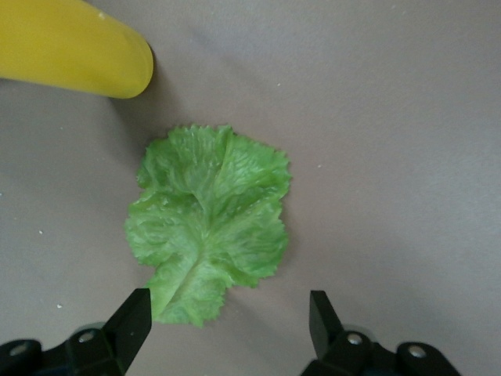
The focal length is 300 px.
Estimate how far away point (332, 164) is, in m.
0.203
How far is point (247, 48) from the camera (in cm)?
19.8
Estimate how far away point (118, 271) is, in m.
0.246
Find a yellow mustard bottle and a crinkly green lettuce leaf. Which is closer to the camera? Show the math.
Yellow mustard bottle: pixel (61, 43), depth ≈ 13.6 cm
Crinkly green lettuce leaf: pixel (204, 223), depth ≈ 21.3 cm
Compare the depths: 13.6 < 21.3
Closer: yellow mustard bottle
